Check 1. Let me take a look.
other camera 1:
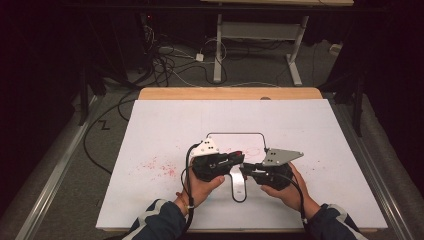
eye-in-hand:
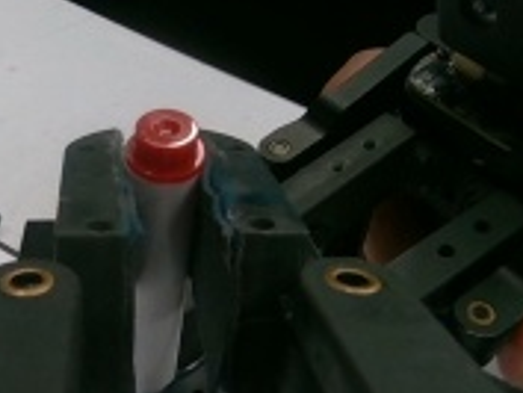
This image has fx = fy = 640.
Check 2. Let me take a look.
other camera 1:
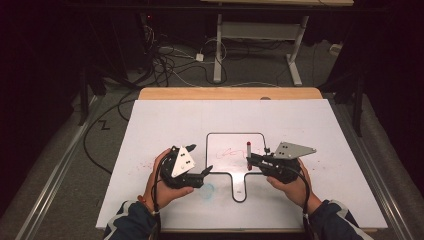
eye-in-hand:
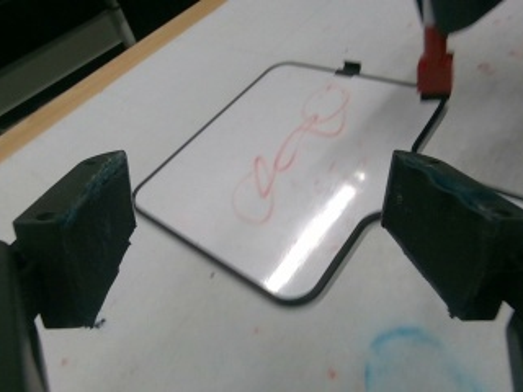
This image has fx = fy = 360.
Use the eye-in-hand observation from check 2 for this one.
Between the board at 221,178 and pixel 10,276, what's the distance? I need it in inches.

7.8 inches

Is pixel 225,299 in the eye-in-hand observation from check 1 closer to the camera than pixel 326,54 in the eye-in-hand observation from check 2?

Yes

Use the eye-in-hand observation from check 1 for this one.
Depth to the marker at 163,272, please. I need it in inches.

4.2 inches

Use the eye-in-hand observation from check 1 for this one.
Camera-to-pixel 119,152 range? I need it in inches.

4.2 inches

